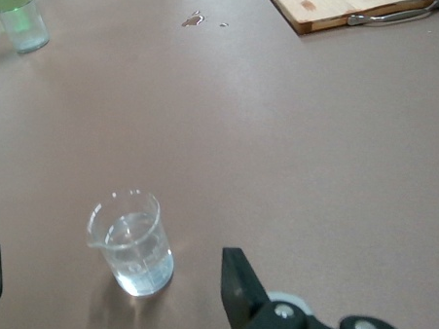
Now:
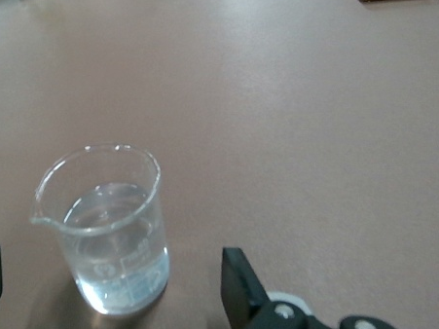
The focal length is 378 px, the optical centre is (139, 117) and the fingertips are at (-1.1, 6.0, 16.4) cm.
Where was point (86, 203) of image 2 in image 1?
[116, 228]
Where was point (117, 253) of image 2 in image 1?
[139, 257]
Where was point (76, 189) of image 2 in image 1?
[109, 220]
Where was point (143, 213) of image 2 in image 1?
[153, 231]
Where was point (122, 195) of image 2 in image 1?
[137, 219]
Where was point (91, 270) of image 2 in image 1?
[127, 269]
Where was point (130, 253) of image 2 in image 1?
[148, 256]
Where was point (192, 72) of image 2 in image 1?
[174, 113]
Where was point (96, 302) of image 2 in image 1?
[131, 288]
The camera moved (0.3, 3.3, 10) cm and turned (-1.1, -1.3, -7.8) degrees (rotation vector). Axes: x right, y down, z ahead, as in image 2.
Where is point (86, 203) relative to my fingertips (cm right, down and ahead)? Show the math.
Match in image 1: (116, 228)
Lens distortion: small
Corrected for the turn = (116, 228) rotated by (1.1, 1.3, 7.8) degrees = (110, 216)
Disparity in x = 110 - 86 = 24 px
Pixels from centre = 110 - 139 = -29 px
Depth = (focal length * move right - pixels from centre * move ahead) / disparity = (378 * 0.3 - (-29) * 10) / 24 = (113.4 - (-290)) / 24 = 403.4 / 24 = 16.8 cm
Right of the camera = (x - centre x) * depth / focal length = (86 - 139) * 16.8 / 378 = -2.4 cm
Down from the camera = (y - centre y) * depth / focal length = (203 - 117) * 16.8 / 378 = 3.8 cm
Offset = (right, down, depth) - fingertips = (-2.4, 3.8, 16.8) - (-1.1, 6.0, 16.4) = (-1.3, -2.2, 0.4) cm
Between the fingers? no
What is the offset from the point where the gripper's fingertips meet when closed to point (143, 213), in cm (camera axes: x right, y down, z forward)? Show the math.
Match in image 1: (153, 231)
Lens distortion: small, but the shift is too small to rely on once the turn is undone
Depth by eye: about 14.8 cm
Right of the camera = (x - centre x) * depth / focal length = (143 - 139) * 14.8 / 378 = 0.2 cm
Down from the camera = (y - centre y) * depth / focal length = (213 - 117) * 14.8 / 378 = 3.8 cm
Offset = (right, down, depth) - fingertips = (0.2, 3.8, 14.8) - (-1.1, 6.0, 16.4) = (1.3, -2.2, -1.6) cm
Between the fingers? no
